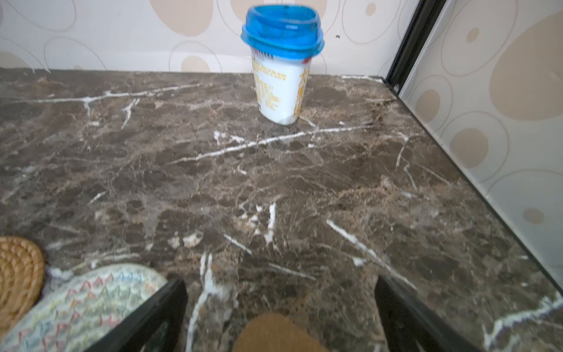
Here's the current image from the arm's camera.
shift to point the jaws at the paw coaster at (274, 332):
Left: 0.005 metres / down: 0.058 metres.
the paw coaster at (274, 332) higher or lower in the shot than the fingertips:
Lower.
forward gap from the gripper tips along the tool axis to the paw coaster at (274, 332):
0.011 metres.
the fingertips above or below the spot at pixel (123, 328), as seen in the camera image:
Above.
